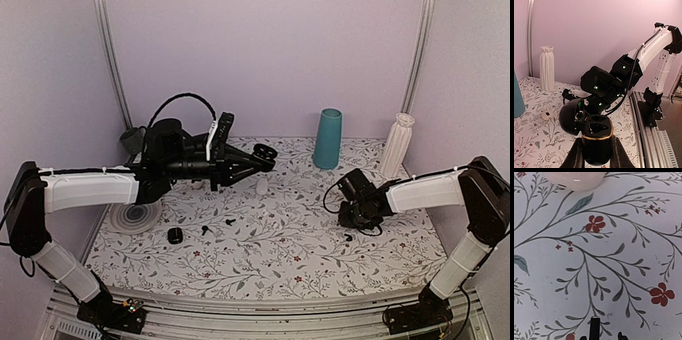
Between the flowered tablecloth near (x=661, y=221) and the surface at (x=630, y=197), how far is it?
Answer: Around 3.2 cm
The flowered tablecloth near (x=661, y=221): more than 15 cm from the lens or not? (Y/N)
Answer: N
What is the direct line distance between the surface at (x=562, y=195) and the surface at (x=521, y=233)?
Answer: Around 4.9 cm
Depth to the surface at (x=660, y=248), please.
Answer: Around 11.5 cm
